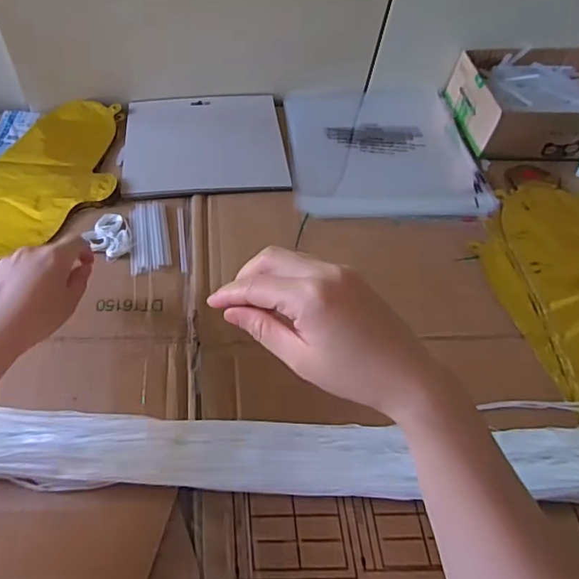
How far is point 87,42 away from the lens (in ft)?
1.868

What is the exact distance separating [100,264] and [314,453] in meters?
0.257

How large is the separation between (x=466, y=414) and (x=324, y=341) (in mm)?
88

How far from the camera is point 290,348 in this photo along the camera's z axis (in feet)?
0.973

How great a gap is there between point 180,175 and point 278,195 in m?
0.117

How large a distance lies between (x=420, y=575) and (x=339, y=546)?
0.053m

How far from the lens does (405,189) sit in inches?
22.79

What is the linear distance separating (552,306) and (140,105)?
19.85 inches

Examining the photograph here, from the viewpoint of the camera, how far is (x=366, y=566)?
0.408 meters

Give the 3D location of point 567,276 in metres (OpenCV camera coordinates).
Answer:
(0.261, -0.024, 0.544)

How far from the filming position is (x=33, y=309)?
0.332 meters

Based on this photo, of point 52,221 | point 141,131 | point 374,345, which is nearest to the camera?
point 374,345

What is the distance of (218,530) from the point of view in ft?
1.309

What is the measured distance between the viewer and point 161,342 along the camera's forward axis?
1.483 feet

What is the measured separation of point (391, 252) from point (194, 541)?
31.1 centimetres

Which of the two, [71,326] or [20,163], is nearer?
[71,326]

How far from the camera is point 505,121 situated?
58.6 cm

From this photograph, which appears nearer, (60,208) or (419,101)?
(60,208)

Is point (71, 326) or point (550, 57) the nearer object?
point (71, 326)

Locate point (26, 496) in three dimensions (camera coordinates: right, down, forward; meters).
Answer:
(-0.199, 0.150, 0.377)

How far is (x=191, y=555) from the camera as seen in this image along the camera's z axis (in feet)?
1.285

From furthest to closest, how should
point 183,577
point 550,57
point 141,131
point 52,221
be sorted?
1. point 550,57
2. point 141,131
3. point 52,221
4. point 183,577

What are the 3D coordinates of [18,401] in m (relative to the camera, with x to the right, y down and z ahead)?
(-0.231, 0.092, 0.409)
